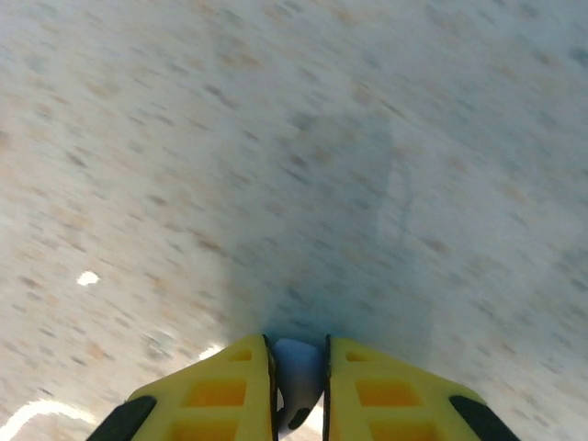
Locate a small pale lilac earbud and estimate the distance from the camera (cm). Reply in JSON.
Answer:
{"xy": [298, 367], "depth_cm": 8.5}

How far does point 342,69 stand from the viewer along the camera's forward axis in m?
0.083

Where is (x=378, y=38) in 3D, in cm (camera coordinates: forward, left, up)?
(8.1, -1.9, 4.2)

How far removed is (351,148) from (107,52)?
0.207 feet

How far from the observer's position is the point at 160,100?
0.087 m

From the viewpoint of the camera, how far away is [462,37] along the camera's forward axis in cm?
7.9

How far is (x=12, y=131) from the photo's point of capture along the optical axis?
0.091 metres

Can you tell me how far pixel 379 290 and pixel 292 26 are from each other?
0.067 m

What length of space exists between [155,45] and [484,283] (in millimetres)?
99

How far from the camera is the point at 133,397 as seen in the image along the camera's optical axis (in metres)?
0.063

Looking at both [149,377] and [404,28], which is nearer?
[404,28]

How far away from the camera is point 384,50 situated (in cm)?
8.1

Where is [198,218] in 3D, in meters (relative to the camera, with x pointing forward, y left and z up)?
(0.091, 0.024, 0.002)

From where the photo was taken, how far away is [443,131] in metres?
0.083

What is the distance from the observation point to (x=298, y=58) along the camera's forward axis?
3.27 inches

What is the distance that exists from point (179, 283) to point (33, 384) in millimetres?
56
